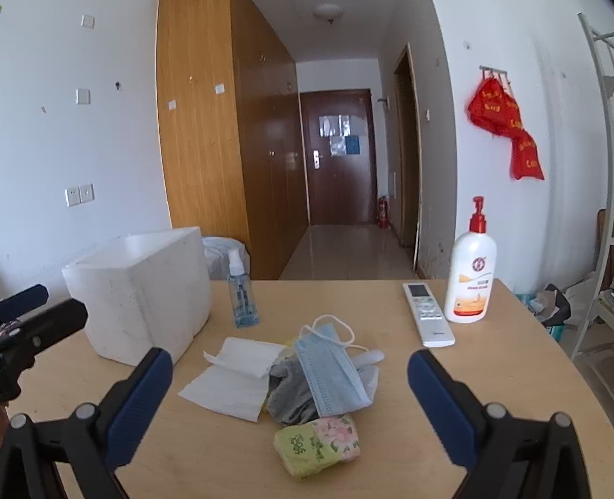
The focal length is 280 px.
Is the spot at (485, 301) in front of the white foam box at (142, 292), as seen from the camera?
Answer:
No.
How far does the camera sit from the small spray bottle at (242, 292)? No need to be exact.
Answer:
Around 42 cm.
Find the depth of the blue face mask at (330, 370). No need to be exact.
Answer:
Around 24 cm.
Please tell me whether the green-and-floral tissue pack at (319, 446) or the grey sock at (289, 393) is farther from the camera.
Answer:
The grey sock.
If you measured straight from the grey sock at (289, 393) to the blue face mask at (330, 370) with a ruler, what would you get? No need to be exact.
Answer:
Around 6 cm.
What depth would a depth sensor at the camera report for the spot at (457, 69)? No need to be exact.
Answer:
Around 118 cm.
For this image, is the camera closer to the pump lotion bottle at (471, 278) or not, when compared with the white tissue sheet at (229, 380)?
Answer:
No.
